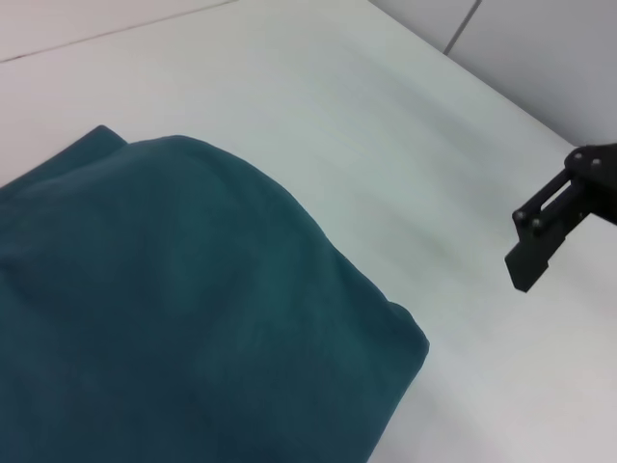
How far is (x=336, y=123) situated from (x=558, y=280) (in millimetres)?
229

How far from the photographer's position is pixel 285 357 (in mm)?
275

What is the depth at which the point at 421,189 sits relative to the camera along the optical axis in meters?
0.504

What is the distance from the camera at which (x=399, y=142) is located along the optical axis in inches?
21.32

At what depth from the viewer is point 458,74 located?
696mm

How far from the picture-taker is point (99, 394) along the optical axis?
9.52 inches

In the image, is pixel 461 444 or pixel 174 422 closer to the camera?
pixel 174 422

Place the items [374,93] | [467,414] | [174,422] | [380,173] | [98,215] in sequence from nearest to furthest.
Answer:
[174,422] → [98,215] → [467,414] → [380,173] → [374,93]

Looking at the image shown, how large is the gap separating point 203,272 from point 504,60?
534 mm

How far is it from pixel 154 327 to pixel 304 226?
101 millimetres

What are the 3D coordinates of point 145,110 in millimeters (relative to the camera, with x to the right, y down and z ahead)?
(-114, -91, 429)

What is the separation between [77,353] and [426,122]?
43.2 cm

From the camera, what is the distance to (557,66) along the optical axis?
650mm

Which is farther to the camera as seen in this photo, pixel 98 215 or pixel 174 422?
pixel 98 215

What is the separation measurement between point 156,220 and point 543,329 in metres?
0.301

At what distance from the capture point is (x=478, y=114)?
2.120ft

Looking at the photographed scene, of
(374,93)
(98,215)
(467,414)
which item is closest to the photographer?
(98,215)

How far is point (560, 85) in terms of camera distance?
65.8 centimetres

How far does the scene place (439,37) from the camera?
71.7 cm

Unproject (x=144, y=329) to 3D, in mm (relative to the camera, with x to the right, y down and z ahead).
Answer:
(-70, 42, 260)

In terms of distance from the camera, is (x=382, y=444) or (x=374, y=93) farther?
(x=374, y=93)

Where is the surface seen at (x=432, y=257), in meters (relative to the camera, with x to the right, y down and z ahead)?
(0.099, 0.017, 0.447)

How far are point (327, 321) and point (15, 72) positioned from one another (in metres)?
0.277
